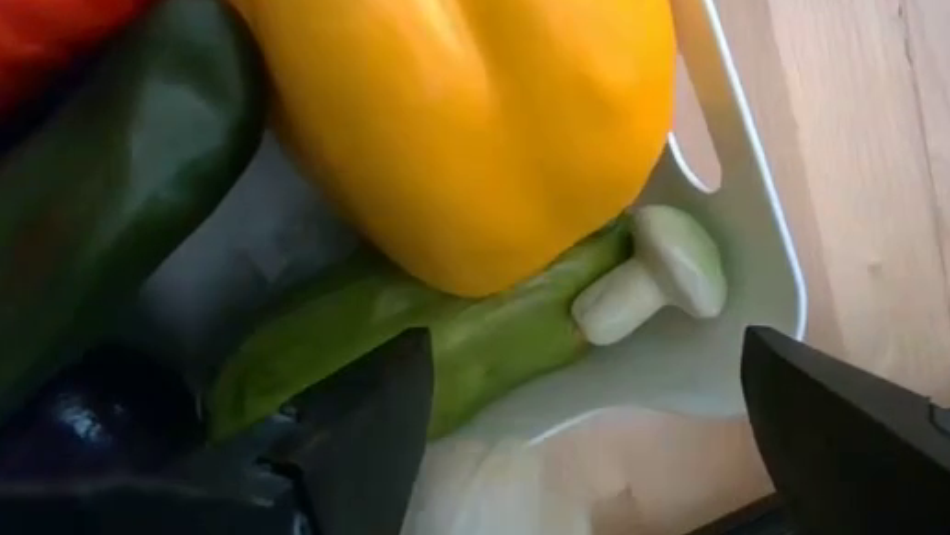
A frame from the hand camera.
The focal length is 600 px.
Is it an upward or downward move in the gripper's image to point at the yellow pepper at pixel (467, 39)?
up
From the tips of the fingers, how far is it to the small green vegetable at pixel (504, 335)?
1.3 inches
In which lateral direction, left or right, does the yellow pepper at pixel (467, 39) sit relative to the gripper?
left
